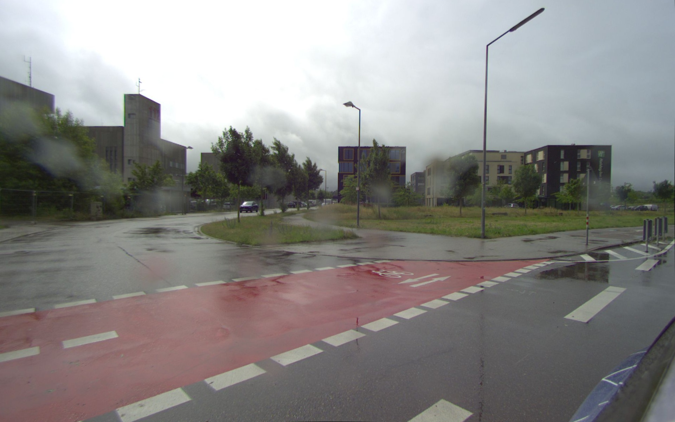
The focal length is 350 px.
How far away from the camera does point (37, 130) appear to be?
26508mm

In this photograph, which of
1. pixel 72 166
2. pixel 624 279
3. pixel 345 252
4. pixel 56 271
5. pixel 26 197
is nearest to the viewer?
pixel 624 279

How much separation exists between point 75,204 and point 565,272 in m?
31.5

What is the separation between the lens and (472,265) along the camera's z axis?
8.80m

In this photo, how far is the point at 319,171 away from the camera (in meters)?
66.0

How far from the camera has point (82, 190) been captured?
27539 mm

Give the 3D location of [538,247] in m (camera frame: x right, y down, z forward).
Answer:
(7.35, 1.41, 12.49)

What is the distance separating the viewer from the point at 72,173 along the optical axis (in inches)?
1074

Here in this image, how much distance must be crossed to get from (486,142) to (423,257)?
7826 millimetres

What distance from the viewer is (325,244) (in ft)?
42.9

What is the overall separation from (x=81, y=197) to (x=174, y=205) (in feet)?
49.9

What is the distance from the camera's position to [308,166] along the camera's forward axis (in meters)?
65.4

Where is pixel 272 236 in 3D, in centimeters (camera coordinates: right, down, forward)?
(-250, 118, 1444)

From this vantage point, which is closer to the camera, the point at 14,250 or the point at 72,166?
the point at 14,250

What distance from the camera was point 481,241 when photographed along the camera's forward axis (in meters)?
13.7

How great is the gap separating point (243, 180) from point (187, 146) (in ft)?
62.5

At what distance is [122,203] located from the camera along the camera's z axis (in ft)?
108

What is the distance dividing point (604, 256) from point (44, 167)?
33.7 metres

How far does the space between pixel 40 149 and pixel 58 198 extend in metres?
3.86

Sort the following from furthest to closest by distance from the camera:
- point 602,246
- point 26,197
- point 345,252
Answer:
point 26,197 → point 602,246 → point 345,252

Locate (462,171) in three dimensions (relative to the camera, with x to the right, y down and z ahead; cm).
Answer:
(1464, -388, 3955)

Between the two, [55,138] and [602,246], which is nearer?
[602,246]

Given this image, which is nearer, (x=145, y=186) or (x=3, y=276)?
(x=3, y=276)
